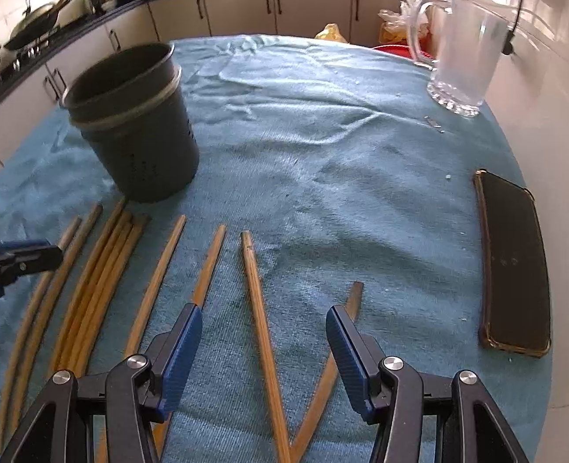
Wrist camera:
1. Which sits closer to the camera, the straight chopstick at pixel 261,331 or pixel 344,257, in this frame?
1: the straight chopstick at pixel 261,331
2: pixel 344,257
1
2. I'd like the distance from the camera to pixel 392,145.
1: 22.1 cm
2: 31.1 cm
1
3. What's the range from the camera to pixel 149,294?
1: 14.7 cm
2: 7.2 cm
1
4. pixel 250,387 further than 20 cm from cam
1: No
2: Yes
1
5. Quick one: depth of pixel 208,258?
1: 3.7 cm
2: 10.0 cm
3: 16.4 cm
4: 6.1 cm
3
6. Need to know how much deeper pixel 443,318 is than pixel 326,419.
2.7 cm.
